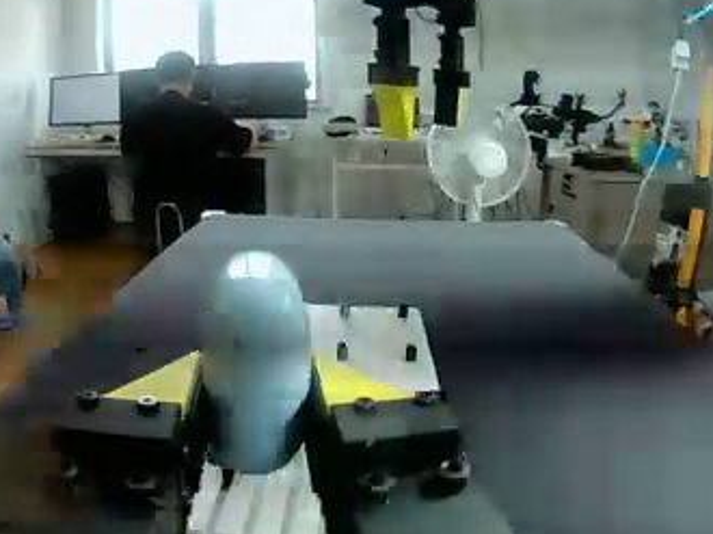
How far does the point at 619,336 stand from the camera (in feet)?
1.401

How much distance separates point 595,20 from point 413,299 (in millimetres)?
3025

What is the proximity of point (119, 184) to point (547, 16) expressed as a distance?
3185mm

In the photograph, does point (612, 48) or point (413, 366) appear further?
point (612, 48)

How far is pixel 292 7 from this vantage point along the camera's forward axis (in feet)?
8.600

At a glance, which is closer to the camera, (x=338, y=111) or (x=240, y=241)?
(x=240, y=241)

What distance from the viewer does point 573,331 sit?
441 mm

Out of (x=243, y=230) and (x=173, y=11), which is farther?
(x=173, y=11)

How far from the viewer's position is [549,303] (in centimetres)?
50.7

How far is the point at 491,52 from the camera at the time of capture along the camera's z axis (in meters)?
2.621

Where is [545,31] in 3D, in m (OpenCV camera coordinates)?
(1.337, -1.446, 2.542)

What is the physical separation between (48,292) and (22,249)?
723mm

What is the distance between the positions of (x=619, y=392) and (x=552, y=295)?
0.201 meters

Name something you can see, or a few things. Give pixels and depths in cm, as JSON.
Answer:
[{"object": "earbud case", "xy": [256, 336], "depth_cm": 9.2}, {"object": "white board", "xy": [385, 336], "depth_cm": 43.0}]

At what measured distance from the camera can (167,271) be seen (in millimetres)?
556

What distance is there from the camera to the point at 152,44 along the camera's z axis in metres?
2.682

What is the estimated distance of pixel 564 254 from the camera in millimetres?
666

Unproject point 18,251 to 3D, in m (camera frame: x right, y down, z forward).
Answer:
(-2.103, -0.013, 2.299)
